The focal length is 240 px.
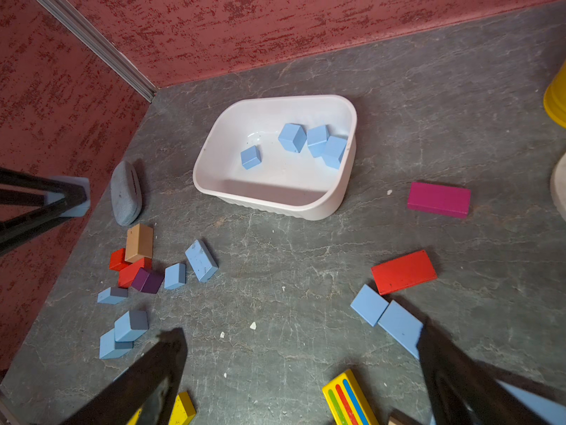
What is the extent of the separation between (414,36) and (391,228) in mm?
319

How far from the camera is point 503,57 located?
30.0 cm

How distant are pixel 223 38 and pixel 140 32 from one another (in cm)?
22.2

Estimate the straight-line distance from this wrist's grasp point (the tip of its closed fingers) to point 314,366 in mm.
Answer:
206

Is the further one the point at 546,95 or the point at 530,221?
the point at 546,95

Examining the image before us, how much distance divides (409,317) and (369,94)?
0.312 m

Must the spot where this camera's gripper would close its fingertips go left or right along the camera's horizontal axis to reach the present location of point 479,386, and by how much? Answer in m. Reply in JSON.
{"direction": "right", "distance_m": 0.047}

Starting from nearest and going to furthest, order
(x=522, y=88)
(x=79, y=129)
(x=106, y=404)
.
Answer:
(x=106, y=404) < (x=522, y=88) < (x=79, y=129)

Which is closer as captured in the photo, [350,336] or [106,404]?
[106,404]

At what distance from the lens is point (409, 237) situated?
272 millimetres

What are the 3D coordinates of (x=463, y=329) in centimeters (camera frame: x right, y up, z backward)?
(17.5, -10.5, -22.1)

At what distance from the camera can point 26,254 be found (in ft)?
1.874

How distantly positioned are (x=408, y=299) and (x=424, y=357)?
183 mm

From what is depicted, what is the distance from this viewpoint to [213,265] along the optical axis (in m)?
0.369

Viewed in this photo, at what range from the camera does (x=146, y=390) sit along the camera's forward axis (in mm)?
77

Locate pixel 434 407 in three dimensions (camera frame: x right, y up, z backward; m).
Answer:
(0.055, -0.065, -0.083)

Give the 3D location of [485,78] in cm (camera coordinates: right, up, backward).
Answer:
(27.5, 16.9, -30.0)

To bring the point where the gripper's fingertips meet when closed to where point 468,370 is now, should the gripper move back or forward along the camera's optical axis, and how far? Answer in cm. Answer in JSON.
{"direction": "back", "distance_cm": 2.8}

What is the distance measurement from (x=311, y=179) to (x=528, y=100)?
28.2cm

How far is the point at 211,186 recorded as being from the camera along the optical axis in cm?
39.9

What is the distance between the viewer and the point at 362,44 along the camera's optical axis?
0.432m

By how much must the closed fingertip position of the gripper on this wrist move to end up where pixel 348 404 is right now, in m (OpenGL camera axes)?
(0.053, -0.114, -0.121)

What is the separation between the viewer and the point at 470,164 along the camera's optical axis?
271mm

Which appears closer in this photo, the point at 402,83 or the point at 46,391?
the point at 402,83

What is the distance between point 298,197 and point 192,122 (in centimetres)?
36.1

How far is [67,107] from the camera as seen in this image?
607mm

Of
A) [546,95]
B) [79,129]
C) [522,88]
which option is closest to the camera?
[546,95]
